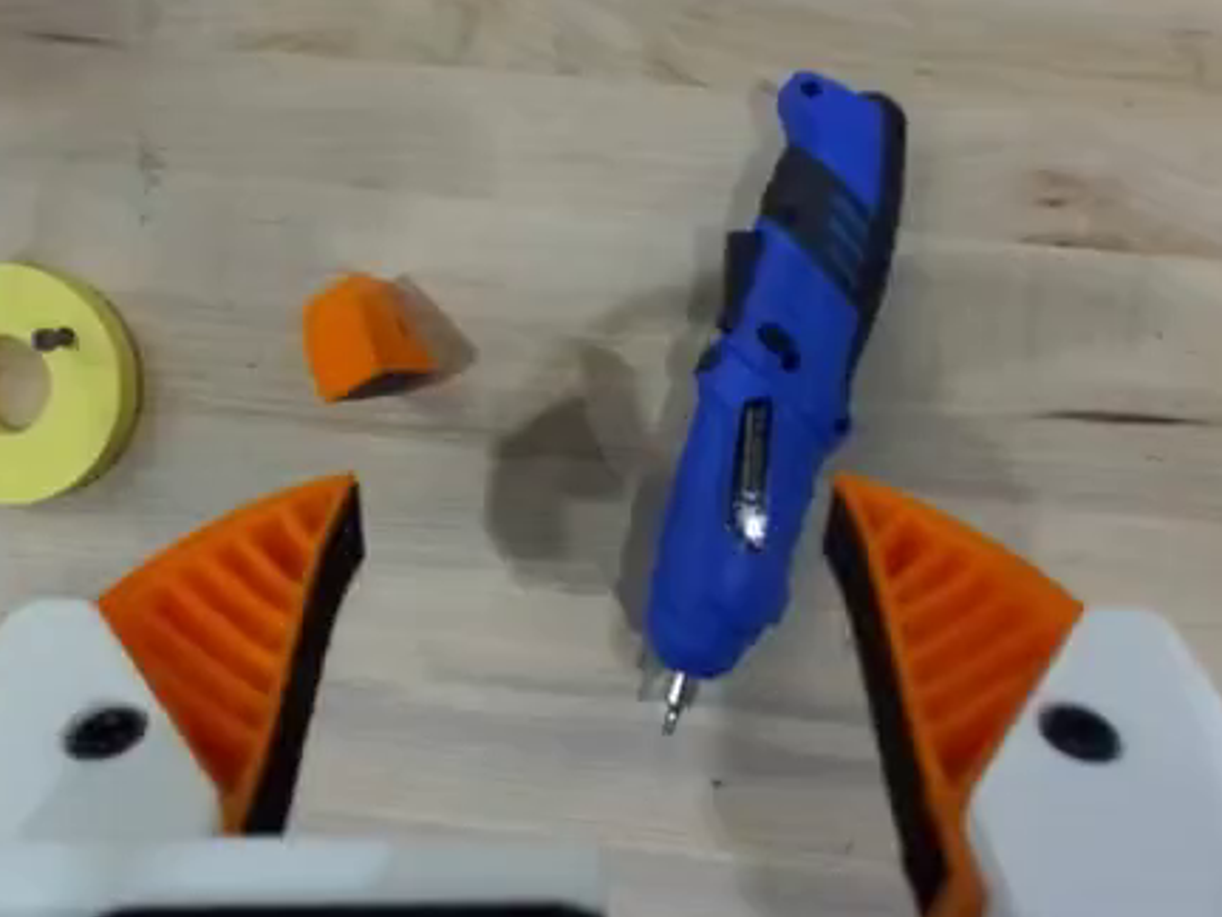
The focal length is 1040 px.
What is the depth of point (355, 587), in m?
0.400
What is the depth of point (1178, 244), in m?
0.369
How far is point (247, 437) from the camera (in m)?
0.396
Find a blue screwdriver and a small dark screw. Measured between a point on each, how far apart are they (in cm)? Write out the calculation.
Blue screwdriver: pixel (807, 270), depth ≈ 34.1 cm
Small dark screw: pixel (57, 338), depth ≈ 37.3 cm
Difference in the image plane ≈ 26.3 cm
Depth difference = 37.3 − 34.1 = 3.2 cm
Distance = √(difference in the image plane² + depth difference²) = √(26.3² + 3.2²) = 26.5 cm
